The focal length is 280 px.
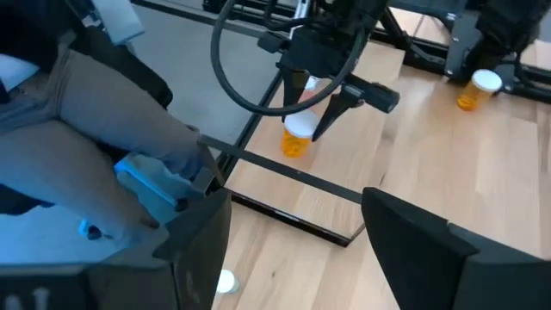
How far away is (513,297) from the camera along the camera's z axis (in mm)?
48

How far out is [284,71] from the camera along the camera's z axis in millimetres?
341

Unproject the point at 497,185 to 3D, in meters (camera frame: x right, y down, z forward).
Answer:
(0.371, 0.058, 0.459)

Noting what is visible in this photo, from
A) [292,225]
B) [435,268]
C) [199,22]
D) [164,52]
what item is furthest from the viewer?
[199,22]

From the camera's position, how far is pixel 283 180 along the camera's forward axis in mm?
424

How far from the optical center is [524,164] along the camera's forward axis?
1.564ft

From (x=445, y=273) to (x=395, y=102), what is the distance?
25.9 centimetres

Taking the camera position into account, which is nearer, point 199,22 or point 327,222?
point 327,222

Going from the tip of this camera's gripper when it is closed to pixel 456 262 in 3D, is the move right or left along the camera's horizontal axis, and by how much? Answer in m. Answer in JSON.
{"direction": "right", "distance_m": 0.030}

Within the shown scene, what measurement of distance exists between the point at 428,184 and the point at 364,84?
0.258 m

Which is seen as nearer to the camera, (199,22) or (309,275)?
(309,275)

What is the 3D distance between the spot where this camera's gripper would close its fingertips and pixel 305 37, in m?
0.209

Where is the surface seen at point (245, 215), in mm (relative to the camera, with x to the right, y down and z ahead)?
(-48, 104, 444)

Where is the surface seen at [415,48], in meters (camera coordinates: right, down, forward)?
(0.292, -0.213, 0.574)

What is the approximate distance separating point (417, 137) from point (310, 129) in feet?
0.853

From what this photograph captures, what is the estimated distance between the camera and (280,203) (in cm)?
40.5

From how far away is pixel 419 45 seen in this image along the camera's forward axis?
0.604m

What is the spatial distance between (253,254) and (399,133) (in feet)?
1.113

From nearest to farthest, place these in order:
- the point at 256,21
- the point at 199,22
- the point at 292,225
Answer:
the point at 292,225, the point at 256,21, the point at 199,22

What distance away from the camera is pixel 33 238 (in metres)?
1.248

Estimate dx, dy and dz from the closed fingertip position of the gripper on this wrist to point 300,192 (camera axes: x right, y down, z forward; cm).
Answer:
(2.5, 4.3, 30.5)

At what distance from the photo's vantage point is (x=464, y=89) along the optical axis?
564mm

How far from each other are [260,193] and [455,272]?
361 millimetres

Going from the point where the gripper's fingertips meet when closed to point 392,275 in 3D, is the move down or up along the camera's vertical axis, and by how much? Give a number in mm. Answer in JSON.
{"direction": "down", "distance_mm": 22}

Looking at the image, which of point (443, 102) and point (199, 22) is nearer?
point (443, 102)

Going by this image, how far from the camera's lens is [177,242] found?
0.064 metres

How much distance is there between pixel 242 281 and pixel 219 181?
0.483 ft
